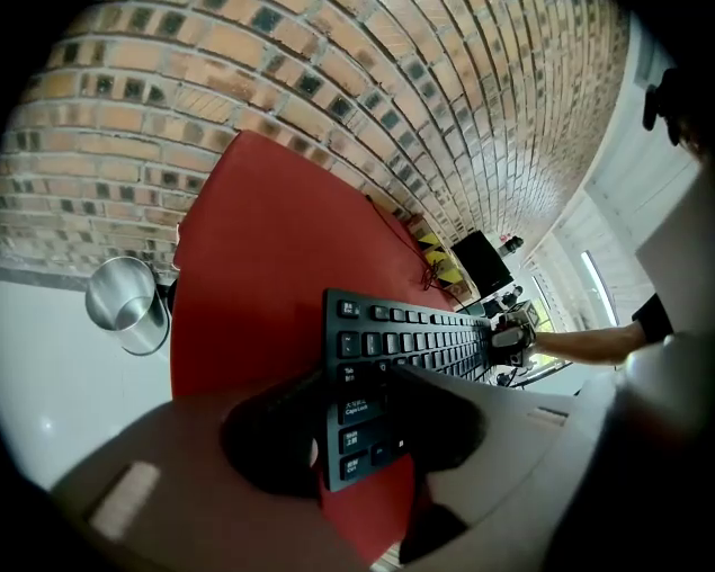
Is the spot at pixel [441, 339] farther from the camera than the spot at pixel [241, 282]? (Y/N) Answer: Y.
Work out whether the spot at pixel [428, 137] or the spot at pixel [259, 140] is the more distant one. Answer: The spot at pixel [428, 137].
From this vantage point, how far off is the spot at pixel [241, 241]? Give it in cm. Answer: Approximately 13.1cm.
